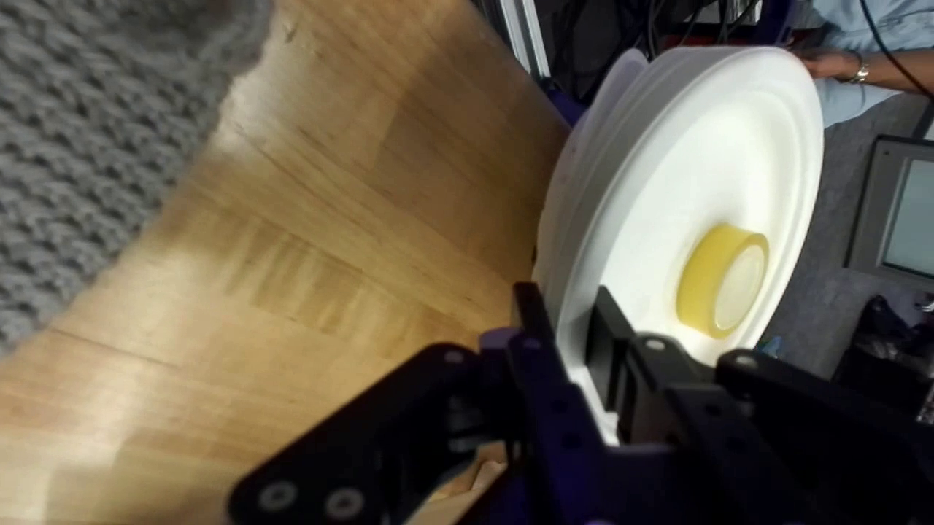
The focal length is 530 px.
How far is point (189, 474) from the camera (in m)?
0.17
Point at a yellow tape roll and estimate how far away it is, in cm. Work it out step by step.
Location: (719, 281)
Edges: (697, 330), (745, 230)
Size in the image = sqrt((745 - 697)^2 + (330 - 230)^2) = 111 px
Actual size ≈ 4.4 cm
Depth = focal length * actual size / size in the image = 530 * 4.4 / 111 = 21.0 cm
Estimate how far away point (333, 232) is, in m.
0.18
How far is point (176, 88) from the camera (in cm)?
12.3
